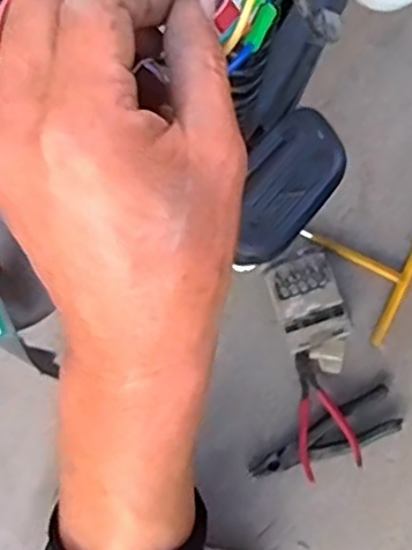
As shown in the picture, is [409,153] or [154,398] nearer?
[154,398]

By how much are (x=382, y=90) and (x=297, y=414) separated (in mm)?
423

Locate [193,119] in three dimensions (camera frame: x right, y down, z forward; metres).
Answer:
(-0.004, -0.051, 0.229)

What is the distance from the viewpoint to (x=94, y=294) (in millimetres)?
232

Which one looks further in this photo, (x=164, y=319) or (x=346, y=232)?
(x=346, y=232)

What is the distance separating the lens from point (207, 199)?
8.91 inches

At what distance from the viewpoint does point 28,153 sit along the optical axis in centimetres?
20.5

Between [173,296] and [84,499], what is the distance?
0.273 ft

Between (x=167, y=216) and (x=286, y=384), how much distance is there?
658mm

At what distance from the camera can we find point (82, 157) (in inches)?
7.90

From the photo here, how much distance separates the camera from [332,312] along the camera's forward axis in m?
0.827

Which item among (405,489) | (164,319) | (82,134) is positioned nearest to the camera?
(82,134)

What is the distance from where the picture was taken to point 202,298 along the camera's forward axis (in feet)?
0.768

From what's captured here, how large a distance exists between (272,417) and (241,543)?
0.482 ft

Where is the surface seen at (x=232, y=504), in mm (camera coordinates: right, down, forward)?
(33, 269, 827)

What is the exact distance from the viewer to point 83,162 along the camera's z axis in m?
0.201

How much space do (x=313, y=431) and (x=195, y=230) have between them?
0.642 metres

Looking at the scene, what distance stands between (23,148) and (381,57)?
76.4 centimetres

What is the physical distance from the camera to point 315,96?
874 mm

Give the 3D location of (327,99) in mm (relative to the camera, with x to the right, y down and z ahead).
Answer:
(155, -224, 875)

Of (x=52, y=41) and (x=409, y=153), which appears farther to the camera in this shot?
(x=409, y=153)

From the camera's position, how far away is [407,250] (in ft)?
2.823

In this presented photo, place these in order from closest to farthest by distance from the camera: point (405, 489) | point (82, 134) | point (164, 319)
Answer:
point (82, 134) < point (164, 319) < point (405, 489)
